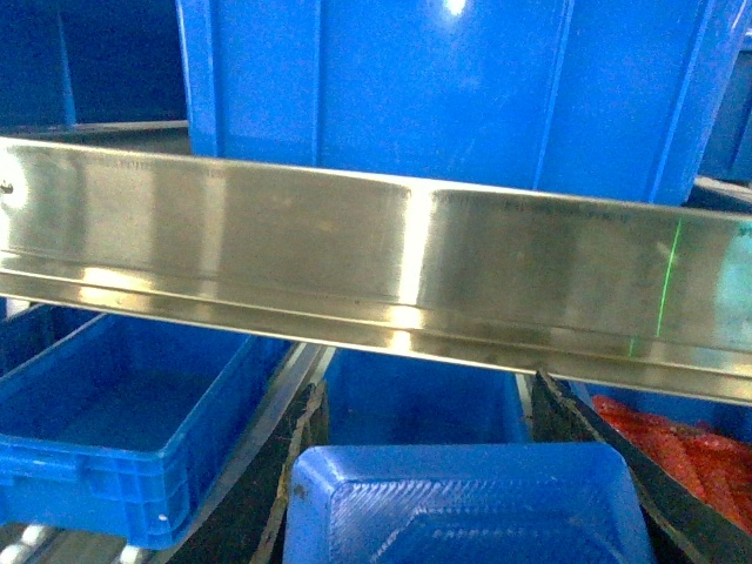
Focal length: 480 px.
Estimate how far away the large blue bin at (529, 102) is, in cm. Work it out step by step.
Physical span ≈ 28.2 cm
Opposite edges: (189, 102), (719, 102)
Apparent span = 719 − 189 = 530 px
Distance = focal length × physical span / apparent span = 480 × 28.2 / 530 = 25.5 cm
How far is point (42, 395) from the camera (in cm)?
76.8
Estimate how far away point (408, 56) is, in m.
0.249
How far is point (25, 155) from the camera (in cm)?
26.2
